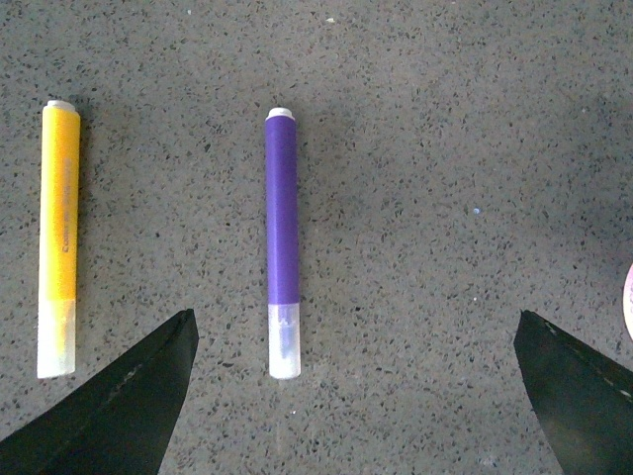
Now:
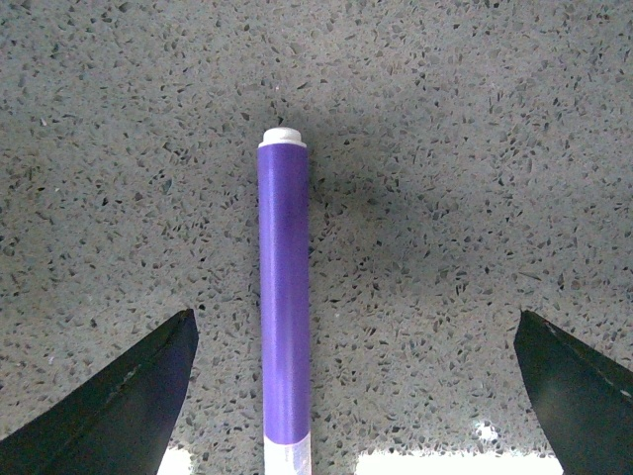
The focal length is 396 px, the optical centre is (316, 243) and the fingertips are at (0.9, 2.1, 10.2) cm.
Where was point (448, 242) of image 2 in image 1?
[388, 183]
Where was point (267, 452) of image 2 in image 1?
[271, 316]
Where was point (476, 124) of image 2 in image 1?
[403, 108]
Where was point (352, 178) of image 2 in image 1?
[325, 142]
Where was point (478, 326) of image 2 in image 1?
[411, 237]
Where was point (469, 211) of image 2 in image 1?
[401, 162]
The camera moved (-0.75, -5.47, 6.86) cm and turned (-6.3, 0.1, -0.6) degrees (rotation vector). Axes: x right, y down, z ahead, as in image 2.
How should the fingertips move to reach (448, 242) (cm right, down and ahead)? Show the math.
Same point in image 1: (388, 183)
Lens distortion: small
Without the rotation = (388, 183) rotated by (6.3, -0.1, 0.6) degrees = (390, 138)
Shift in y = 138 - 242 = -104 px
Pixels from centre = 138 - 243 = -105 px
Depth = (focal length · move down - pixels from centre · move ahead) / shift = (396 · (-5.47) - (-105) · 6.86) / (-104) = (-2166.12 - (-720.3)) / (-104) = -1445.82 / (-104) = 13.9 cm
Right of the camera = (x - centre x) · depth / focal length = (448 - 316) · 13.9 / 396 = 4.6 cm
Down from the camera = (y - centre y) · depth / focal length = (242 - 243) · 13.9 / 396 = 0.0 cm
Offset = (right, down, depth) - fingertips = (4.6, 0.0, 13.9) - (0.9, 2.1, 10.2) = (3.7, -2.1, 3.7) cm
Between the fingers? no
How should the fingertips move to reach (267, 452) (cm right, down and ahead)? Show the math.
Same point in image 1: (271, 316)
Lens distortion: small
Without the rotation = (271, 316) rotated by (6.3, -0.1, 0.6) degrees = (270, 271)
Shift in y = 271 - 452 = -181 px
Pixels from centre = 271 - 243 = 28 px
Depth = (focal length · move down - pixels from centre · move ahead) / shift = (396 · (-5.47) - 28 · 6.86) / (-181) = (-2166.12 - 192.08) / (-181) = -2358.2 / (-181) = 13.0 cm
Right of the camera = (x - centre x) · depth / focal length = (267 - 316) · 13.0 / 396 = -1.6 cm
Down from the camera = (y - centre y) · depth / focal length = (452 - 243) · 13.0 / 396 = 6.9 cm
Offset = (right, down, depth) - fingertips = (-1.6, 6.9, 13.0) - (0.9, 2.1, 10.2) = (-2.5, 4.8, 2.8) cm
Between the fingers? no
